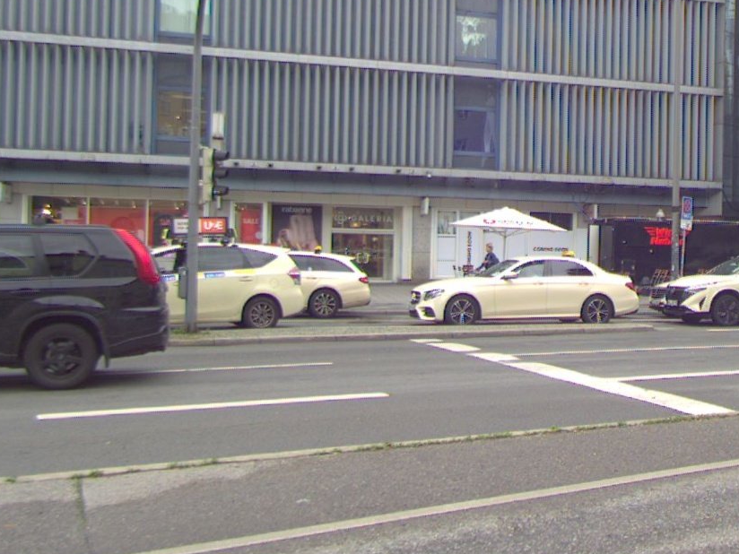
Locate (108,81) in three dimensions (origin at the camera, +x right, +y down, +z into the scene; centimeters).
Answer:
(-913, -681, 3378)

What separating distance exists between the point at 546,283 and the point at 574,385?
887 centimetres

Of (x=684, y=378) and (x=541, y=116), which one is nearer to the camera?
(x=684, y=378)

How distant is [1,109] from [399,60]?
14.1m

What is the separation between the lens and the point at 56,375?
10644 millimetres

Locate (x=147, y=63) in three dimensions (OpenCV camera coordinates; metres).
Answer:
(-8.01, -7.67, 34.58)

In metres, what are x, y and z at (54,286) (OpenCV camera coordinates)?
(-3.15, 0.08, 9.84)

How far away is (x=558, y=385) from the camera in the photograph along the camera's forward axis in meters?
9.21

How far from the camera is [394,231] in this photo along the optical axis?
125 feet

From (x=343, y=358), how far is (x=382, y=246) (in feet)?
98.3

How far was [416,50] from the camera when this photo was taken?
117 ft

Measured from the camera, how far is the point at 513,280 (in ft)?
58.5

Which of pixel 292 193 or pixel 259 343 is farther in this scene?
pixel 292 193

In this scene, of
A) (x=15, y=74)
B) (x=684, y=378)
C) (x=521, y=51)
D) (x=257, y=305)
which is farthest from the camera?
(x=521, y=51)

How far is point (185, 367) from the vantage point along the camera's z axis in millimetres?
11018

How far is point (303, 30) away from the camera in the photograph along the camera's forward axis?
3460cm

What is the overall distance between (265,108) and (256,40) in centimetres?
255

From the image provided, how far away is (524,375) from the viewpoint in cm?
1003

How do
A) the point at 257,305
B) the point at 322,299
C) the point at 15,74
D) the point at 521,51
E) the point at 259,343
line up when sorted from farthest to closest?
the point at 521,51 > the point at 15,74 > the point at 322,299 > the point at 257,305 > the point at 259,343

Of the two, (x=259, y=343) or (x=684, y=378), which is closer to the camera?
(x=684, y=378)

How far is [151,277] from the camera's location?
10.2m

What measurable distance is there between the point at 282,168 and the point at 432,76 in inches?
276

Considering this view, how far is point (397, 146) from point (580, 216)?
8.76 metres
